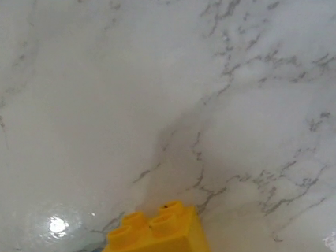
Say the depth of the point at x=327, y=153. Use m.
0.115
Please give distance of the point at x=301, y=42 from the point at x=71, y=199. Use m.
0.109
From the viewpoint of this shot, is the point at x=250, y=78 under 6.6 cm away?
nope
